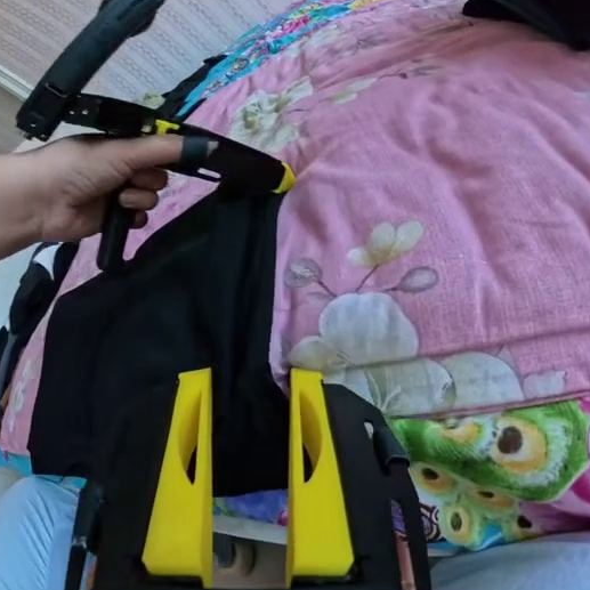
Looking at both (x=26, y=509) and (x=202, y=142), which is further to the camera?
(x=26, y=509)

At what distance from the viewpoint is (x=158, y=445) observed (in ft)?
0.24

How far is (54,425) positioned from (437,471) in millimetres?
482

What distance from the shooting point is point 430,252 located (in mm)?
163

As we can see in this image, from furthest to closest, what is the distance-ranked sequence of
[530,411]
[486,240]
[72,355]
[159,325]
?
1. [72,355]
2. [159,325]
3. [486,240]
4. [530,411]

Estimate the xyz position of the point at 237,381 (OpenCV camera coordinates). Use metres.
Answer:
(-0.035, 0.052, 0.189)

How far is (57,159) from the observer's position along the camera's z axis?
165 millimetres

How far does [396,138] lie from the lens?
0.24 m

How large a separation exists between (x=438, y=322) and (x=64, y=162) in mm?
234

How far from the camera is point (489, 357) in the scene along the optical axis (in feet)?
0.42

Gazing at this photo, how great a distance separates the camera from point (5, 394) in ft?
1.91

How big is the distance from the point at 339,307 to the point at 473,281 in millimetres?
70

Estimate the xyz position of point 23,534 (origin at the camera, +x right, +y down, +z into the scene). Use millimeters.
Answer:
(-393, 330, 263)

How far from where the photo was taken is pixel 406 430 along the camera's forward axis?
13.6 cm

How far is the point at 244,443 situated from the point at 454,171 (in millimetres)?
211

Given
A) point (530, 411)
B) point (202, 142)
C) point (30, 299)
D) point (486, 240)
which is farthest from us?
point (30, 299)

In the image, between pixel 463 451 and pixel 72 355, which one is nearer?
pixel 463 451

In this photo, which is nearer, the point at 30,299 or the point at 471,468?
the point at 471,468

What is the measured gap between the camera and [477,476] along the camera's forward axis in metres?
0.12

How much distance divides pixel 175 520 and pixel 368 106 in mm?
329

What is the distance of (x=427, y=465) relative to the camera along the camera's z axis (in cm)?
12.8

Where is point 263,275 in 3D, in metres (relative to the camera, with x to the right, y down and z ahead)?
(-0.021, -0.013, 0.219)

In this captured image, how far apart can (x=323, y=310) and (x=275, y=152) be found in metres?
0.23
